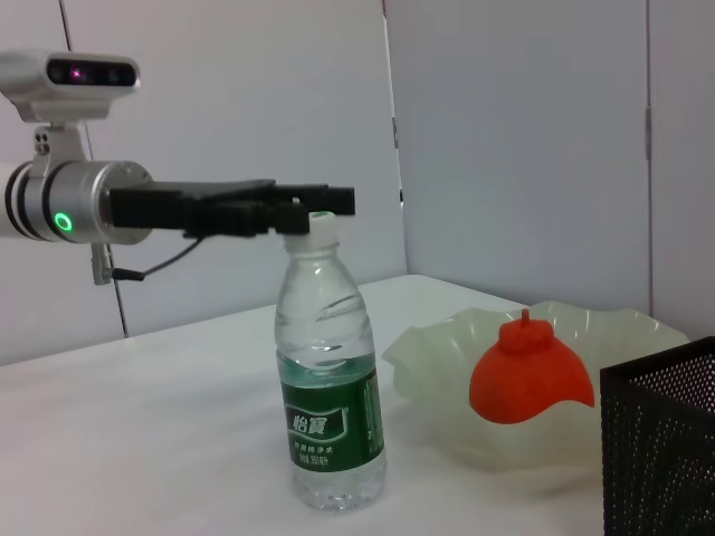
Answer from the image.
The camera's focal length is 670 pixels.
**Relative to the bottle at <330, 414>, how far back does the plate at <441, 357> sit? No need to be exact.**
~15 cm

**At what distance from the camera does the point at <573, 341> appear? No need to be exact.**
~56 cm

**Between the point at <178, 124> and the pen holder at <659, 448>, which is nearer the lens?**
the pen holder at <659, 448>

